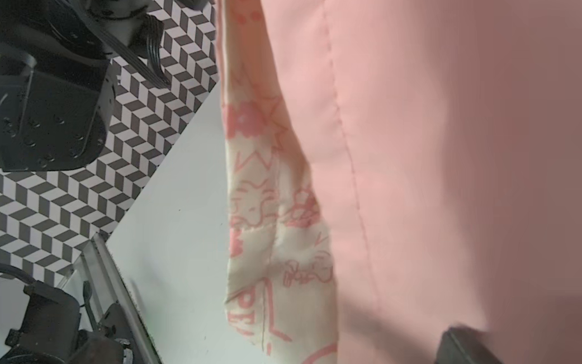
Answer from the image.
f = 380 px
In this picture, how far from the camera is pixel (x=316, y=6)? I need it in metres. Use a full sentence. From where the picture was taken, pixel (x=316, y=6) is about 0.075 m away.
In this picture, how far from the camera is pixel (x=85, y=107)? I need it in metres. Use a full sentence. From where the picture was taken, pixel (x=85, y=107) is about 0.200 m away.
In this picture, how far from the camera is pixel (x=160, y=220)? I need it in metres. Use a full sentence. From where the picture was taken, pixel (x=160, y=220) is about 0.587 m away.
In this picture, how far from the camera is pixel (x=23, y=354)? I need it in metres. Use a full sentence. From where the picture was taken, pixel (x=23, y=354) is about 0.332 m away.
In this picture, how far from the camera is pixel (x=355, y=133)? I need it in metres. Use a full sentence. From where the picture was taken, pixel (x=355, y=133) is about 0.086 m away.
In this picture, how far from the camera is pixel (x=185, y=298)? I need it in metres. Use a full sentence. From where the picture was taken, pixel (x=185, y=298) is about 0.454 m away.
